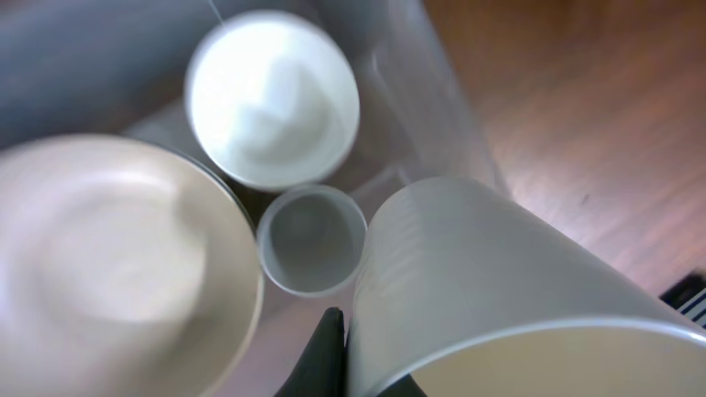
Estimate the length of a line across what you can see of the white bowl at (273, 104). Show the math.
Real span ~ 12.1 cm
Edge pixels: (189, 120), (354, 79)
Apparent span = sqrt((354 - 189)**2 + (120 - 79)**2) = 170 px
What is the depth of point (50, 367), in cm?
25.7
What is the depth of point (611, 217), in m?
0.425
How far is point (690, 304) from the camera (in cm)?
46.8
